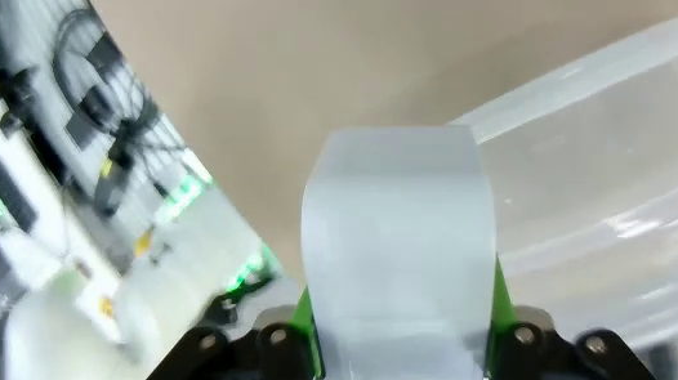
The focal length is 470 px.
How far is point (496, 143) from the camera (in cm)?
36.3
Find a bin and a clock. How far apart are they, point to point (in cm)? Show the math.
Bin: pixel (638, 174), depth ≈ 33.9 cm
Clock: pixel (400, 264), depth ≈ 10.3 cm
Difference in the image plane ≈ 20.4 cm
Depth difference = 33.9 - 10.3 = 23.6 cm
Total distance = √(difference in the image plane² + depth difference²) = √(20.4² + 23.6²) = 31.2 cm
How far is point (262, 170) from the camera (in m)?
0.45
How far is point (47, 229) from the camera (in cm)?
81.1
